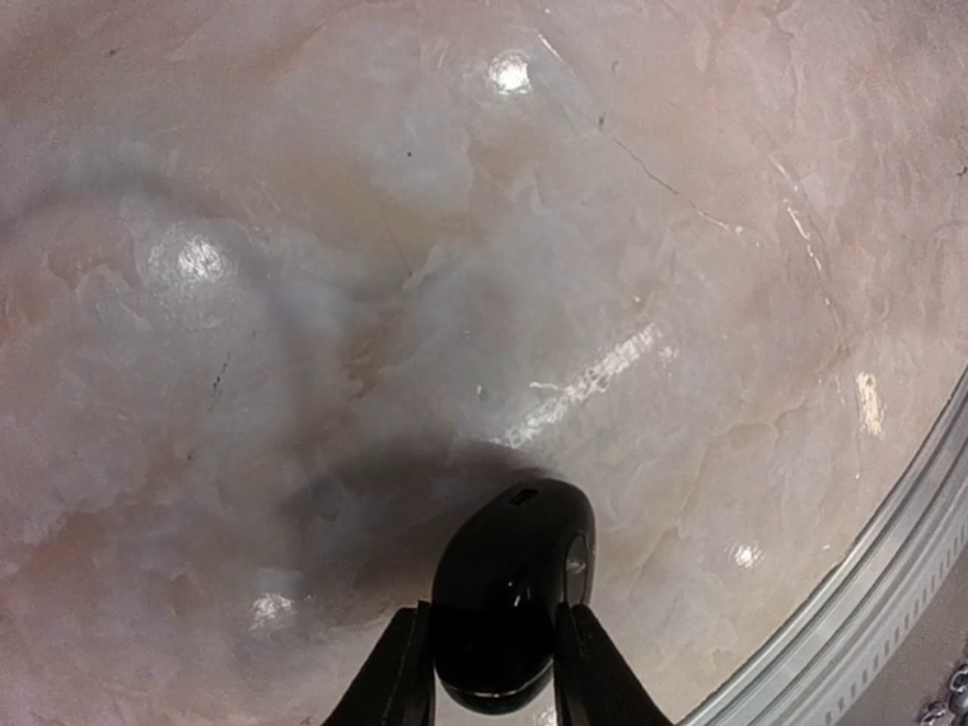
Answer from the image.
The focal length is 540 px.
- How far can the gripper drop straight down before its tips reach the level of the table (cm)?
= 3.4
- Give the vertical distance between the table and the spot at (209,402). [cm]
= 0.0
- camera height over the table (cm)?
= 11.7
